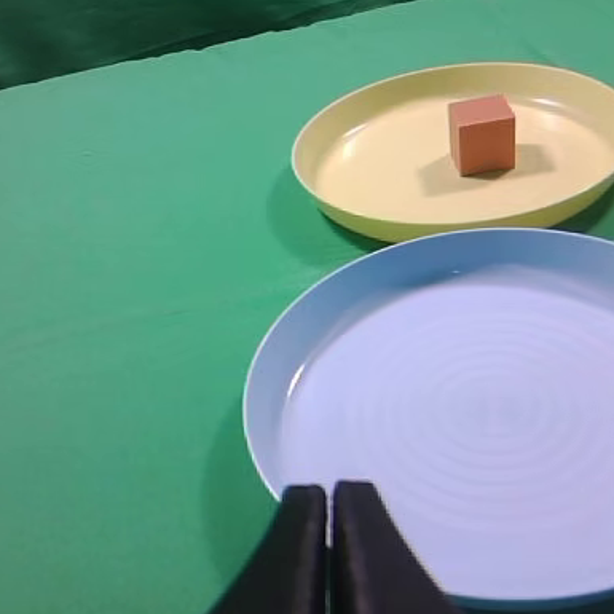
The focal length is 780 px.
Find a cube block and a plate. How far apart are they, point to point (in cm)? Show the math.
Cube block: pixel (480, 134), depth ≈ 45.1 cm
Plate: pixel (366, 160), depth ≈ 49.5 cm
Offset in the image plane ≈ 6.3 cm
Depth offset = 49.5 − 45.1 = 4.4 cm
Straight-line distance = √(offset in the image plane² + depth offset²) = √(6.3² + 4.4²) = 7.7 cm
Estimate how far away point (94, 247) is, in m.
0.468
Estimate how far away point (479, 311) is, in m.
0.363
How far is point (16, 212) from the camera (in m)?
0.517
